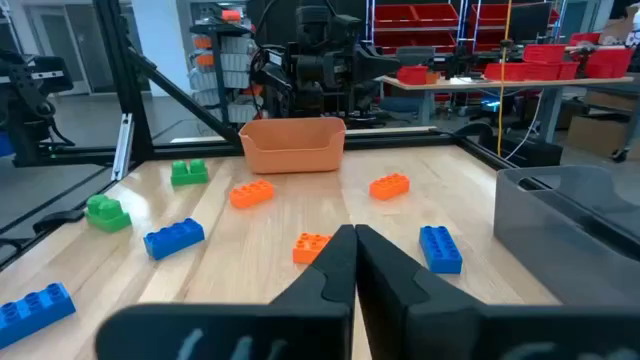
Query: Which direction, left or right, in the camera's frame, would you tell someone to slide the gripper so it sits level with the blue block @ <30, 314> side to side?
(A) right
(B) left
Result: B
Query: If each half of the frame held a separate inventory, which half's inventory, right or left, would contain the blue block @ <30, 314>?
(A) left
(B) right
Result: A
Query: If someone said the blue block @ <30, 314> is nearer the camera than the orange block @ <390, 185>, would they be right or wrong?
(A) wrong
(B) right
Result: B
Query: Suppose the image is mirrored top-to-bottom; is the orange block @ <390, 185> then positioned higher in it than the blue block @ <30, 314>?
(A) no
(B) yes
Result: A
